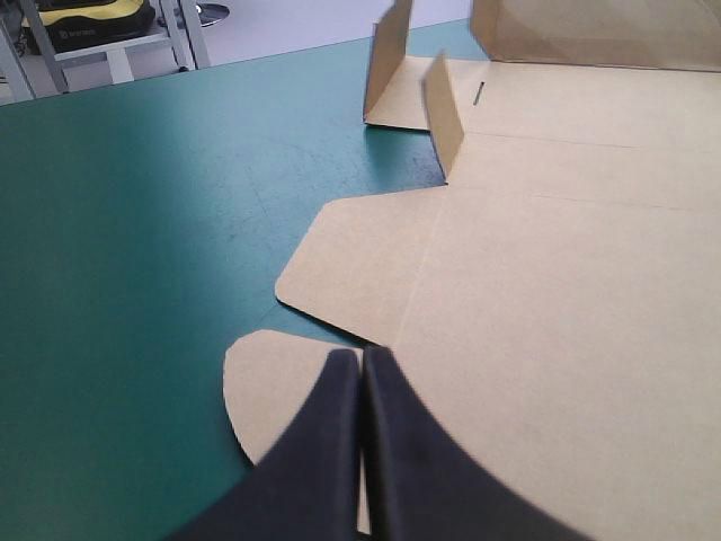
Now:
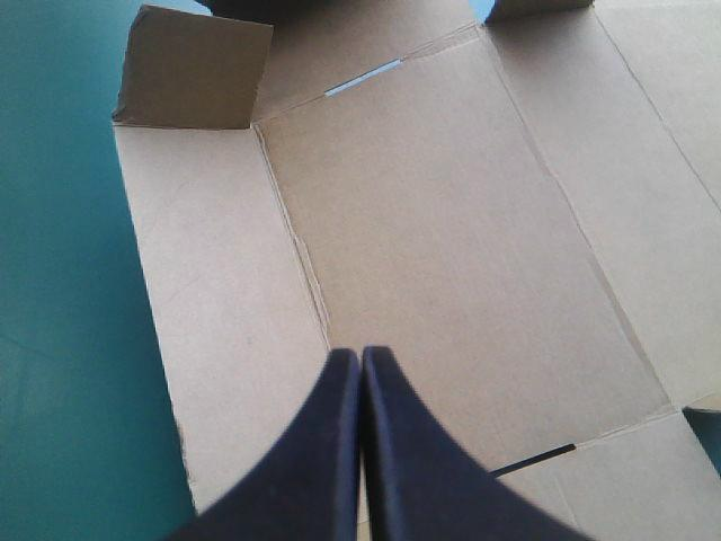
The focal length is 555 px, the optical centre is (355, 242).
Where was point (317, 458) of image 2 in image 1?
on the gripper
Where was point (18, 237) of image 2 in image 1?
[48, 270]
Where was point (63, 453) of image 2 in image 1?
[62, 477]
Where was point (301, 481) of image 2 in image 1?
on the gripper
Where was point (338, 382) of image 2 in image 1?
on the gripper
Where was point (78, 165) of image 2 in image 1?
[118, 209]
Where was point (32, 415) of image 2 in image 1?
[32, 436]
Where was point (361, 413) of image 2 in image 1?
on the gripper
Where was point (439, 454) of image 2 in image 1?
on the gripper
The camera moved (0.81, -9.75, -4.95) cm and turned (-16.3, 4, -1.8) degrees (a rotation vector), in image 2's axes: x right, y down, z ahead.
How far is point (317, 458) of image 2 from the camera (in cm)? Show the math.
Same point in image 1: it moves with the camera, so can't triangulate
Depth by eye ≈ 7.7 cm
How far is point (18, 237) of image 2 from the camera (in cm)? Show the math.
Same point in image 1: (48, 270)
Lens distortion: small
With the camera's turn undone = (48, 270) rotated by (16.3, -4, 1.8) degrees = (-13, 96)
Disparity in y = 96 − 237 = -141 px
Pixels from centre = 96 − 242 = -146 px
Depth = (focal length × move down − pixels from centre × move ahead) ÷ disparity = (555 × (-9.75) − (-146) × (-4.95)) ÷ (-141) = (-5411.25 − 722.7) ÷ (-141) = -6133.95 ÷ (-141) = 43.5 cm
